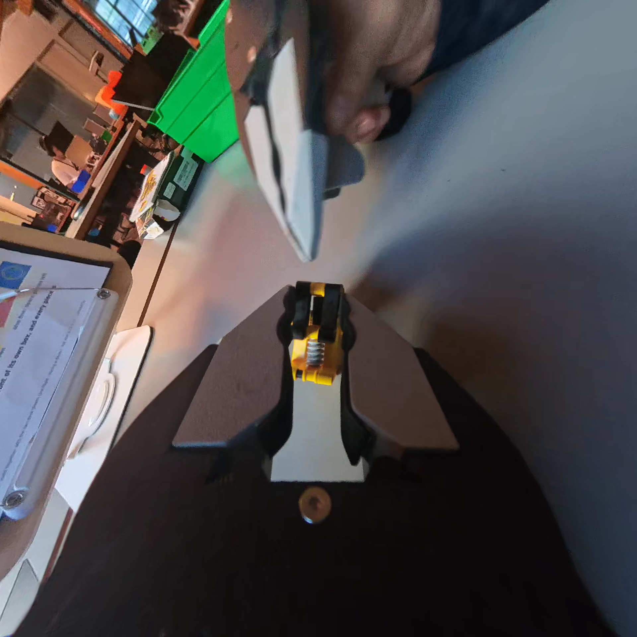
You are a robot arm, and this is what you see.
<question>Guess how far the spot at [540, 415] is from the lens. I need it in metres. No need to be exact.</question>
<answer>0.10 metres</answer>
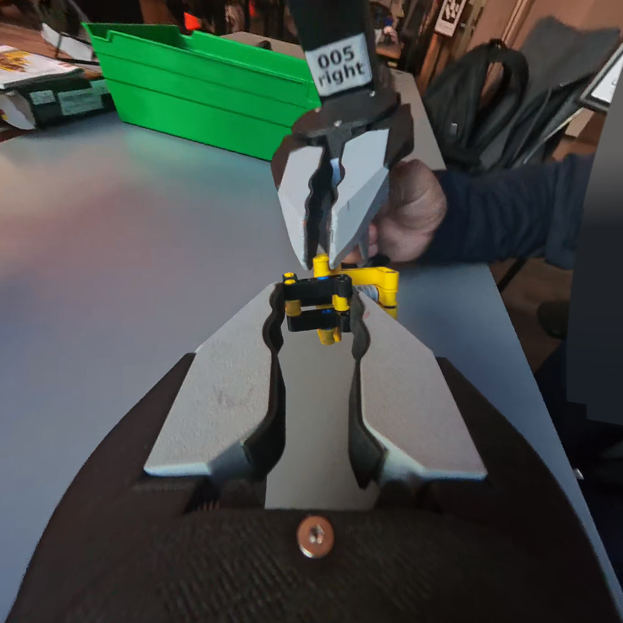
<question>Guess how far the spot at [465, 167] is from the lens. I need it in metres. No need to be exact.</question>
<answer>0.97 metres</answer>
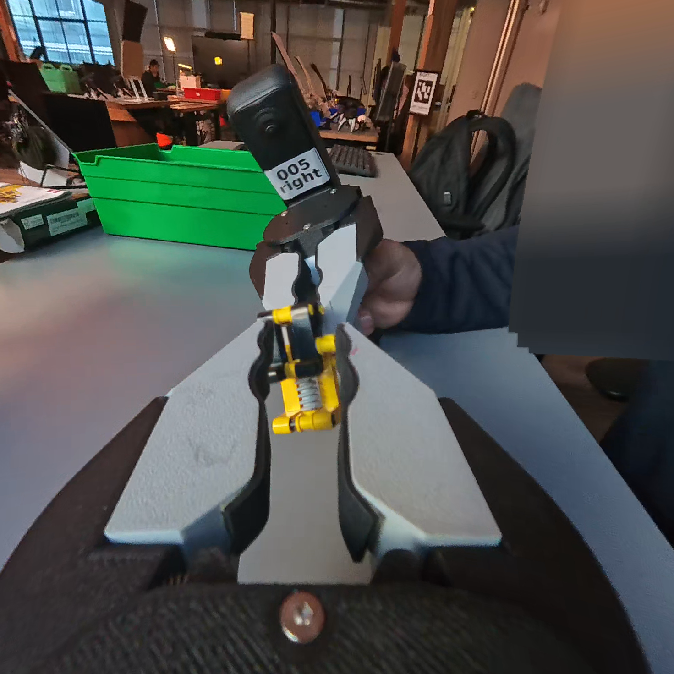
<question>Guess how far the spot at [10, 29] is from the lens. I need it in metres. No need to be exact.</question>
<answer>4.69 metres</answer>
